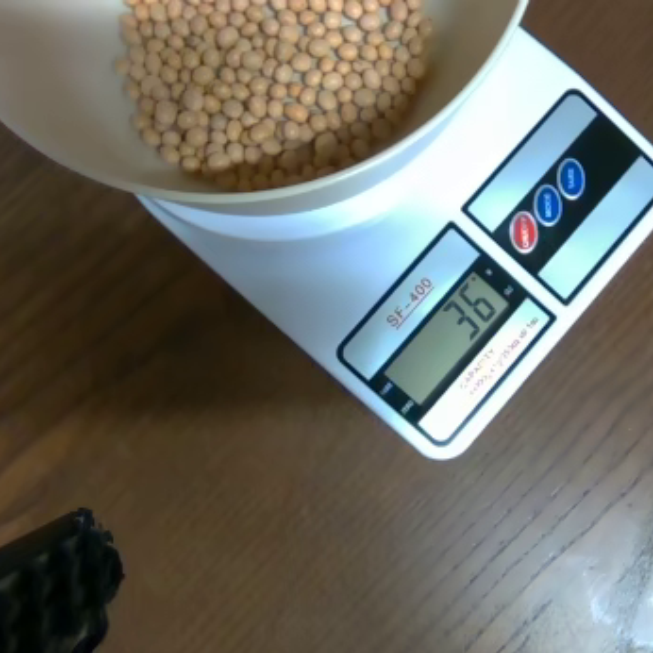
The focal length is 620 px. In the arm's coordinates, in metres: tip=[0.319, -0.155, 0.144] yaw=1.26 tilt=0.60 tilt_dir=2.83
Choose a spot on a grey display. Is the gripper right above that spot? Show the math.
Grey display: pixel (455, 321)
Where the gripper would land: (405, 477)
Error right in the image ~ 0.020 m
Error up in the image ~ 0.060 m
Image right, in the arm's axes = (cos(yaw), sin(yaw)) = (cos(1.26), sin(1.26)) = (0.306, 0.952)
Image up, in the arm's axes = (-sin(yaw), cos(yaw)) = (-0.952, 0.306)
Move = error right * image right + error up * image up = 0.020 * (0.306, 0.952) + 0.060 * (-0.952, 0.306) = (-0.051, 0.037) m
Target = tip + move = (0.319, -0.155) + (-0.051, 0.037) = (0.268, -0.118) m
Length of the move = sqrt((-0.051)**2 + 0.037**2) = 0.063 m
Lined up (within 0.02 m)? 0.063 >= 0.02, so no
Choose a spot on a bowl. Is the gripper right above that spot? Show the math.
Bowl: pixel (478, 76)
Where the gripper would land: (405, 477)
Error right in the image ~ 0.018 m
Error up in the image ~ 0.110 m
Image right, in the arm's axes = (cos(yaw), sin(yaw)) = (cos(1.26), sin(1.26)) = (0.306, 0.952)
Image up, in the arm's axes = (-sin(yaw), cos(yaw)) = (-0.952, 0.306)
Move = error right * image right + error up * image up = 0.018 * (0.306, 0.952) + 0.110 * (-0.952, 0.306) = (-0.099, 0.051) m
Target = tip + move = (0.319, -0.155) + (-0.099, 0.051) = (0.220, -0.104) m
Length of the move = sqrt((-0.099)**2 + 0.051**2) = 0.111 m
Lined up (within 0.02 m)? 0.111 >= 0.02, so no
